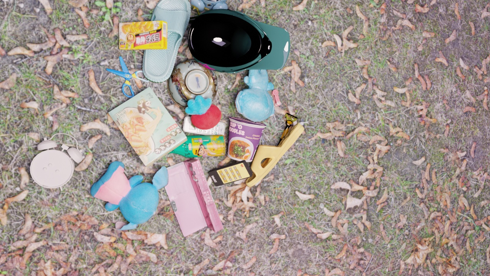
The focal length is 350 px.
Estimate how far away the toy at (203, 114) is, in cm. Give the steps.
Opposite edges: (190, 99), (213, 127)
Real span ≈ 11.0 cm
Span in the image = √((213 - 190)² + (127 - 99)²) = 36 px
Depth = focal length × real span / span in the image = 350 × 11.0 / 36 = 106.9 cm
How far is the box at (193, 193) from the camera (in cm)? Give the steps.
Opposite edges: (188, 159), (215, 232)
Real span ≈ 23.8 cm
Span in the image = √((215 - 188)² + (232 - 159)²) = 78 px
Depth = focal length × real span / span in the image = 350 × 23.8 / 78 = 106.8 cm
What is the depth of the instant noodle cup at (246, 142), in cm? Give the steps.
Opposite edges: (246, 119), (246, 161)
Real span ≈ 13.4 cm
Span in the image = 161 - 119 = 42 px
Depth = focal length × real span / span in the image = 350 × 13.4 / 42 = 111.7 cm
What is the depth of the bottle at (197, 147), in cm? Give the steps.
Opposite edges: (170, 151), (225, 151)
Real span ≈ 16.8 cm
Span in the image = 225 - 170 = 55 px
Depth = focal length × real span / span in the image = 350 × 16.8 / 55 = 106.9 cm
